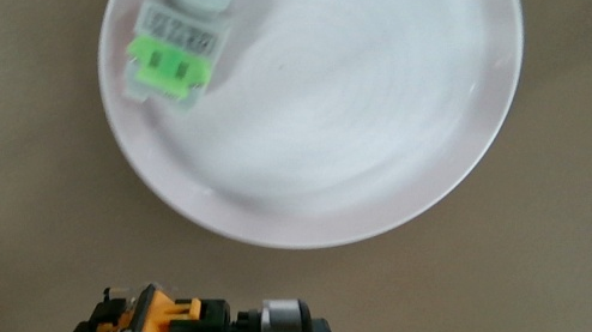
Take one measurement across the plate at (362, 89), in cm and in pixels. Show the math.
Actual size ≈ 18.2 cm
Edge pixels: (100, 63), (519, 63)
Apparent size = 519 - 100 = 419 px
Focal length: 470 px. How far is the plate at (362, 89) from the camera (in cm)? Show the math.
Distance = focal length × actual size / apparent size = 470 × 18.2 / 419 = 20.4 cm
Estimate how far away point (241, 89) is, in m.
0.231
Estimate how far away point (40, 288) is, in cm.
32.5
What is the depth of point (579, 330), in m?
0.306
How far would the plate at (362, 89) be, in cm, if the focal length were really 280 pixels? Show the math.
Distance = focal length × actual size / apparent size = 280 × 18.2 / 419 = 12.2 cm
